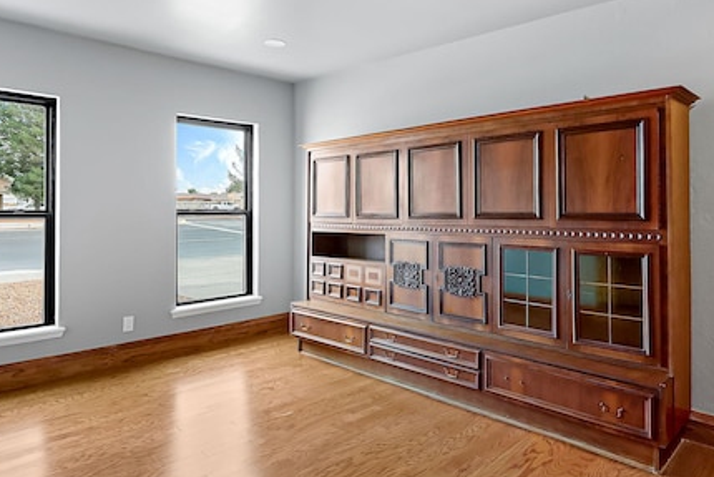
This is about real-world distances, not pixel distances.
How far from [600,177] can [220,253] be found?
3.53 metres

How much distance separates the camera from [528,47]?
3552mm

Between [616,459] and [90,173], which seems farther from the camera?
[90,173]

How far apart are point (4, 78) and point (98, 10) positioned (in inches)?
35.6

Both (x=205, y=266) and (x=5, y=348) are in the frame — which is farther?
(x=205, y=266)

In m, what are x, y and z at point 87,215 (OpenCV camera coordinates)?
(-2.16, -0.19, 3.92)

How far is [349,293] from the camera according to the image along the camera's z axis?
4.22 metres

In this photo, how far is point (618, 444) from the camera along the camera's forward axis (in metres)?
2.71

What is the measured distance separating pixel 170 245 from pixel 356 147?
1.89 m

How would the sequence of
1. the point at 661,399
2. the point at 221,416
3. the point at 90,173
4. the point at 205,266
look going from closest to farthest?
1. the point at 661,399
2. the point at 221,416
3. the point at 90,173
4. the point at 205,266

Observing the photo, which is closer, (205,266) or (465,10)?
(465,10)

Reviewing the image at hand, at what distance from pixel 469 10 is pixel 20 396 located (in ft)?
13.4

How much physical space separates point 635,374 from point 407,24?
2.67 m

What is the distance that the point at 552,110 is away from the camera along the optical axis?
2890 millimetres

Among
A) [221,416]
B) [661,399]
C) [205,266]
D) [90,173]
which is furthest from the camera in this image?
[205,266]

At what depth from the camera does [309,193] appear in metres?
4.55

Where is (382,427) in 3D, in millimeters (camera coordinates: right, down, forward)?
(150, 1123, 3039)

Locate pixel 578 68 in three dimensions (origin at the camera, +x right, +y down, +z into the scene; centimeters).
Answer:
(150, -115, 334)

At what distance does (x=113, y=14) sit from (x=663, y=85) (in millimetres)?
3588

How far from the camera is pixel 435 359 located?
11.2ft

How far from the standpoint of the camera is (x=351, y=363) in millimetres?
4152

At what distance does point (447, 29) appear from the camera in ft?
12.1

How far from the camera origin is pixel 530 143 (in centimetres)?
302
